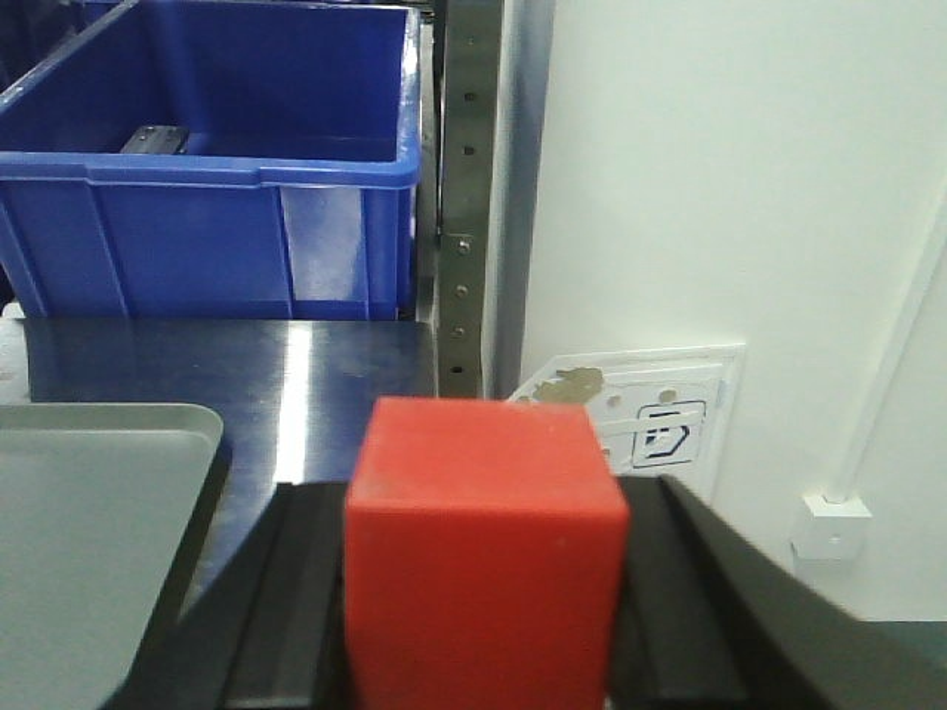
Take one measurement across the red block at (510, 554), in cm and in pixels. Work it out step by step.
Actual size ≈ 3.3 cm
Endpoints: (345, 554), (622, 554)
Size in pixels = 622 - 345 = 277 px
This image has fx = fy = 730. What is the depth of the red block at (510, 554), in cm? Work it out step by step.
Depth = focal length × actual size / size in pixels = 730 × 3.3 / 277 = 8.7 cm
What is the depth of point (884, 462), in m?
1.037
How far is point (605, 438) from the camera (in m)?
0.963
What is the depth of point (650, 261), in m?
0.848
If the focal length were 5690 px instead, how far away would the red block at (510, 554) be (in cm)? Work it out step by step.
Depth = focal length × actual size / size in pixels = 5690 × 3.3 / 277 = 67.8 cm
